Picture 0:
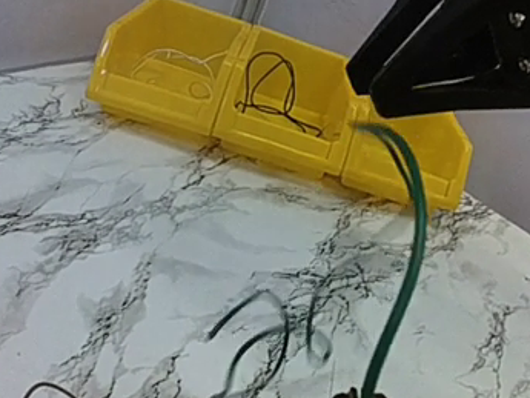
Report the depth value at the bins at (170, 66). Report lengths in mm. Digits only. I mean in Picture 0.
585

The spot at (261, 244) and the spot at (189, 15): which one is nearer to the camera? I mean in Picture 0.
spot at (261, 244)

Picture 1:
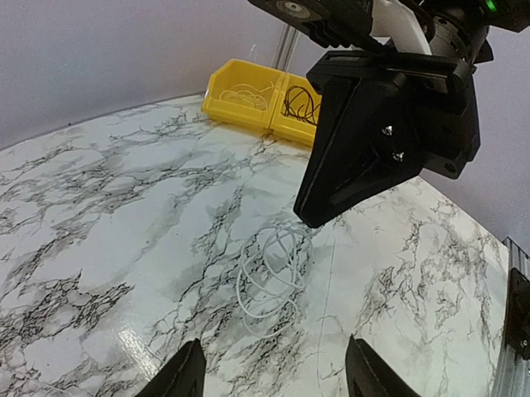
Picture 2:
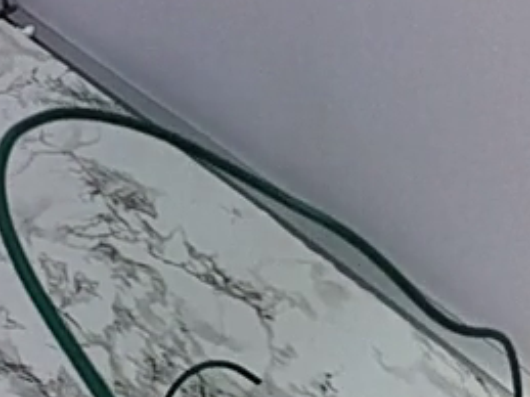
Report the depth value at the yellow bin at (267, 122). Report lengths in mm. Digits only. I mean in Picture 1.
472

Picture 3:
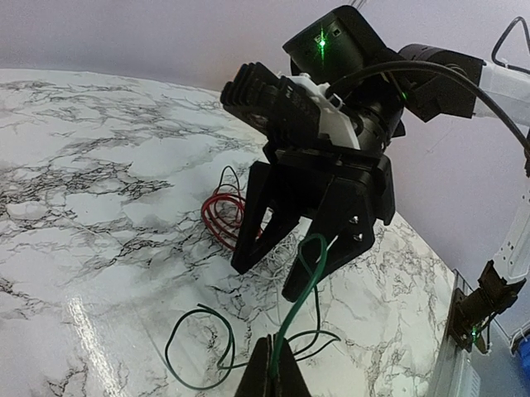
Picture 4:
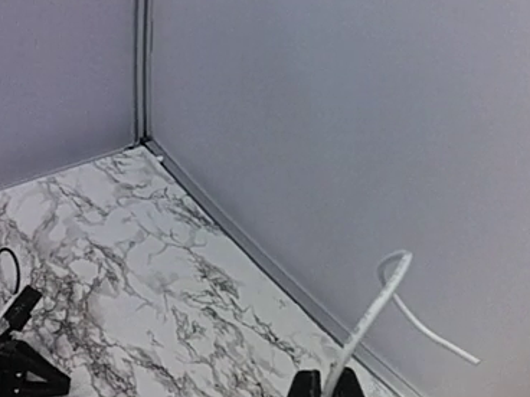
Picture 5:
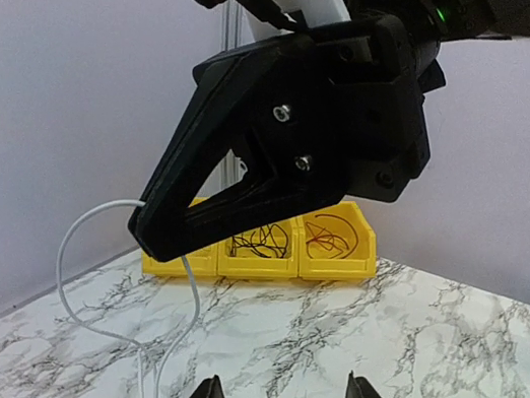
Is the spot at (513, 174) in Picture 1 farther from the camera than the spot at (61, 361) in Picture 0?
yes

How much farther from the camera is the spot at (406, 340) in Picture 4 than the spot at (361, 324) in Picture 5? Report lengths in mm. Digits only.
194

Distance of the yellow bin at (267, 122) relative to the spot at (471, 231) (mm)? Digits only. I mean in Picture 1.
436

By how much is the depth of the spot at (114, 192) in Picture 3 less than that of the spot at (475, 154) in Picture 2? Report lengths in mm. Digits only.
150

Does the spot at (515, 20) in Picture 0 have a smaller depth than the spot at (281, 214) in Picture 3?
yes

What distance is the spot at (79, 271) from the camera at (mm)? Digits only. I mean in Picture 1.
237

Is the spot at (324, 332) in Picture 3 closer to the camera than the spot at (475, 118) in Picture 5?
yes

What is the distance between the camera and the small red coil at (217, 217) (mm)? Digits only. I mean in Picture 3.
310

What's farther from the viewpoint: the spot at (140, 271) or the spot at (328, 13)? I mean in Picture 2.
spot at (140, 271)

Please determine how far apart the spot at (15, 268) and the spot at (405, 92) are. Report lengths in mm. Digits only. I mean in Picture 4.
639

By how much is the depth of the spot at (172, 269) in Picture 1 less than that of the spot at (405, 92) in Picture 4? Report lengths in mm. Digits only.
230

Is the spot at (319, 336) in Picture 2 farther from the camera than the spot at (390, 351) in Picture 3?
yes

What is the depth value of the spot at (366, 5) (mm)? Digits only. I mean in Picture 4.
501

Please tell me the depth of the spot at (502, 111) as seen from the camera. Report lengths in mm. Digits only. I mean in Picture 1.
430

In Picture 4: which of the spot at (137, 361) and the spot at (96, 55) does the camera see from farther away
spot at (96, 55)

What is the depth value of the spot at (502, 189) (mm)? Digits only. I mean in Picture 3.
533

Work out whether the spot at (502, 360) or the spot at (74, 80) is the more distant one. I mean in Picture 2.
spot at (74, 80)

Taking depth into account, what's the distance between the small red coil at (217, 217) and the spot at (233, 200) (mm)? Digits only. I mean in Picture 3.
39

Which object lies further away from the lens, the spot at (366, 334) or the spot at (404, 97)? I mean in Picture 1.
spot at (366, 334)

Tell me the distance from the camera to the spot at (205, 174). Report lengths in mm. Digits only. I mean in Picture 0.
446

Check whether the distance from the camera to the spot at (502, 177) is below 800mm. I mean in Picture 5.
yes

